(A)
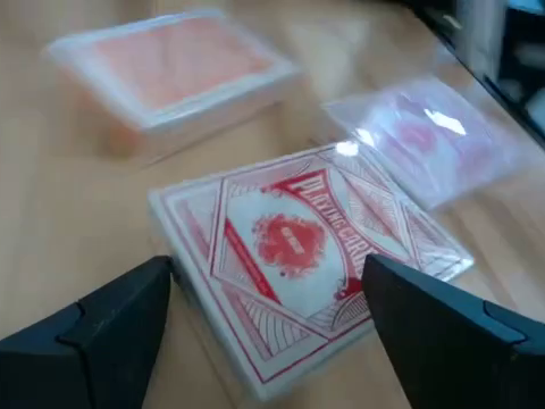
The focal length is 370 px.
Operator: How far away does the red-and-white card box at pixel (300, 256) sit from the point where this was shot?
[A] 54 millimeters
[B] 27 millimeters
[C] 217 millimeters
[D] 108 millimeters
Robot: D
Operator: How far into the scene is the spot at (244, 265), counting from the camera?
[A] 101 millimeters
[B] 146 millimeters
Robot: A
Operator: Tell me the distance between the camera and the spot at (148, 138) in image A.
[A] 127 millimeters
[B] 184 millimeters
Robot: A
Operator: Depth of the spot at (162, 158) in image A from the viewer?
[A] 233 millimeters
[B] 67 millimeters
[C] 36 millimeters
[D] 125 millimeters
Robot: D
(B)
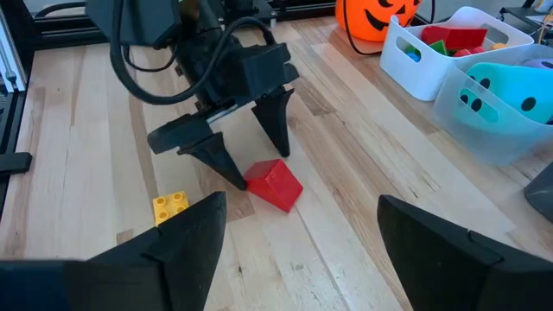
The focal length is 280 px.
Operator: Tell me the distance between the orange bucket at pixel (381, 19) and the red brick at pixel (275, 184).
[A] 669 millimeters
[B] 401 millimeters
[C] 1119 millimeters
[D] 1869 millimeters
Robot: B
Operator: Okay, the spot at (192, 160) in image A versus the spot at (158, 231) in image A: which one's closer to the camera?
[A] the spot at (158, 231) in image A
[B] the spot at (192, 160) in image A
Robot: A
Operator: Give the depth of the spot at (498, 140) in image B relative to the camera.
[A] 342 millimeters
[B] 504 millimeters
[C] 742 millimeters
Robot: A
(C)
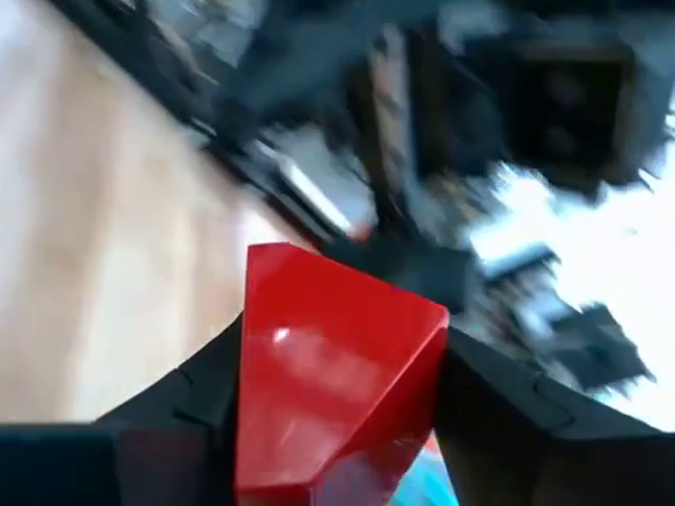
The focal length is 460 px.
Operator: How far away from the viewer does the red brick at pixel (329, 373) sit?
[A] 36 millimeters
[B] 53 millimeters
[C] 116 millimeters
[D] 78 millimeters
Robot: D
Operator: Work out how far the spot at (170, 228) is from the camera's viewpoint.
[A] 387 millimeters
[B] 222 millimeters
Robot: A
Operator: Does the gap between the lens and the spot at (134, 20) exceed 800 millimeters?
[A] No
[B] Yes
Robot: A
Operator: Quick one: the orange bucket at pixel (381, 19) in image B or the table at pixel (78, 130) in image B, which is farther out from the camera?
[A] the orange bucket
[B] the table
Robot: A
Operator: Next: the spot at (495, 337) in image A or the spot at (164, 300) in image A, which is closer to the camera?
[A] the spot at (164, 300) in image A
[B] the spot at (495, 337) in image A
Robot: B
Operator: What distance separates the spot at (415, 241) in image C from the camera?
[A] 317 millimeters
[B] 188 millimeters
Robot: B
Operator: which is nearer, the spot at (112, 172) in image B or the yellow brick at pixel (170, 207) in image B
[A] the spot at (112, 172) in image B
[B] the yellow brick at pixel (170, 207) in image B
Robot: B
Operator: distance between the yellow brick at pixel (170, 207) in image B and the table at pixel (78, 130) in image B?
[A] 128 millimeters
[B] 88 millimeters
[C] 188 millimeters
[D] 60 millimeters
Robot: C
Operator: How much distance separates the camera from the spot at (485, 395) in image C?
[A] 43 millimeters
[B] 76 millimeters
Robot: B
